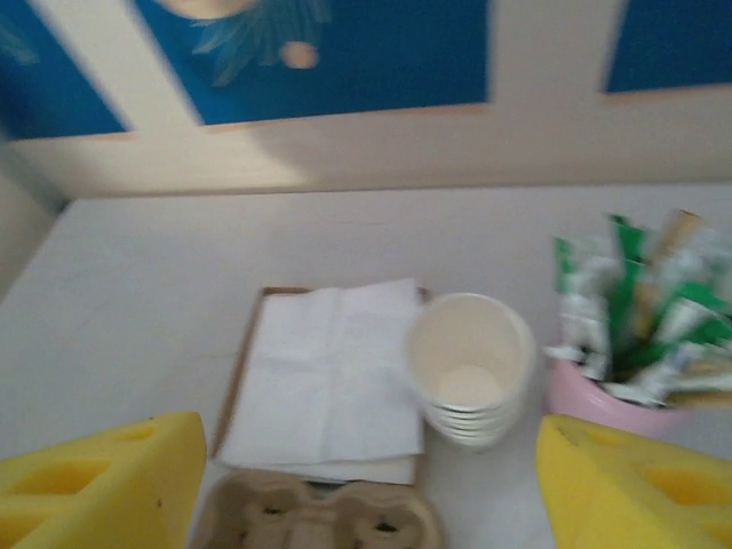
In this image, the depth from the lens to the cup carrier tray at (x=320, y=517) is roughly 14.9 inches.
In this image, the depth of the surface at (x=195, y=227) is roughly 28.7 inches.
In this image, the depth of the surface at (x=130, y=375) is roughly 23.3 inches.
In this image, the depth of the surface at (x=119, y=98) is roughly 25.5 inches.
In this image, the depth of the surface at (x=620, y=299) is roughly 12.4 inches.
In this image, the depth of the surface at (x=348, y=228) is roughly 25.8 inches.
